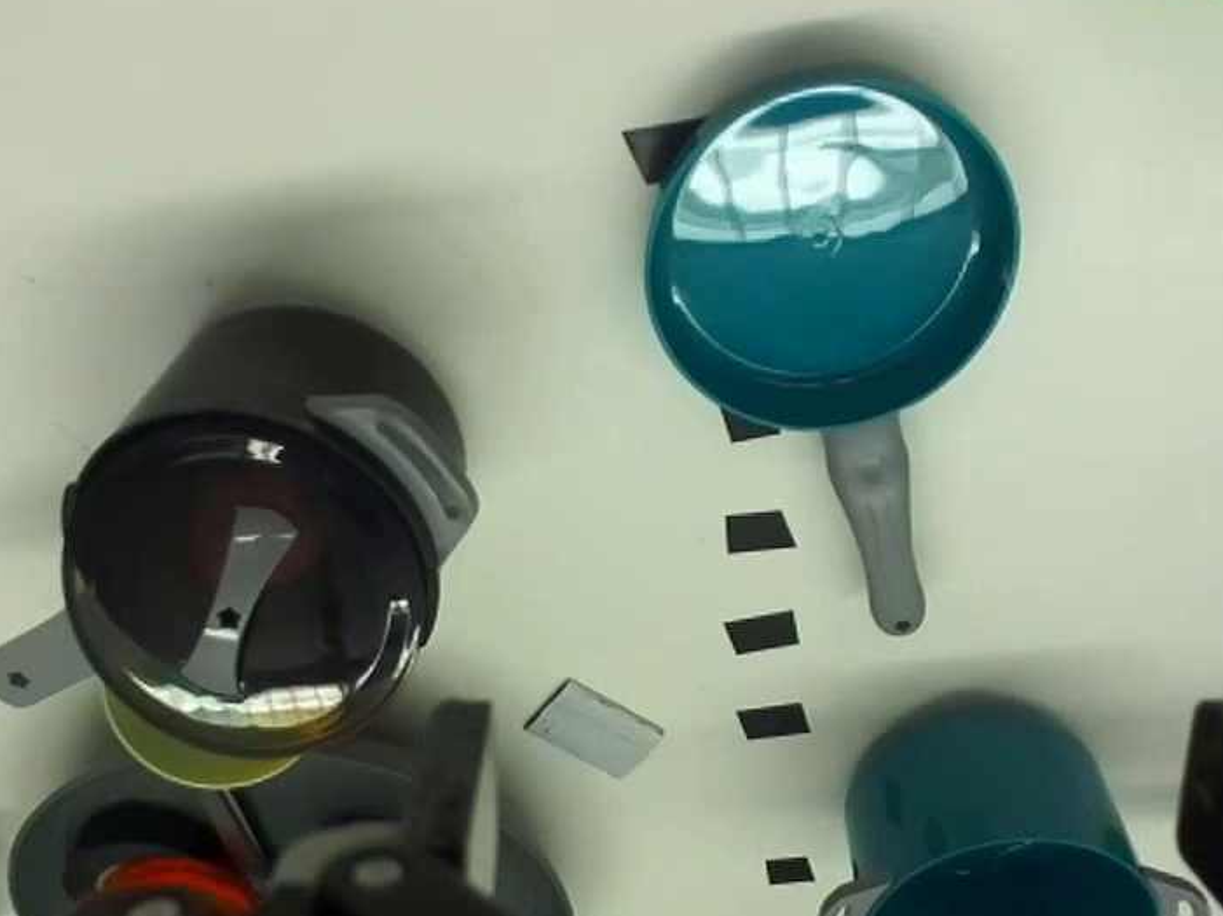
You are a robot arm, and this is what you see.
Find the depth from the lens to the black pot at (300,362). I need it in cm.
39.0
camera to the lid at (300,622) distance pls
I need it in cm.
40.8
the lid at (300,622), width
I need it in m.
0.115
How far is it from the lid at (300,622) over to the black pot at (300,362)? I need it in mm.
82
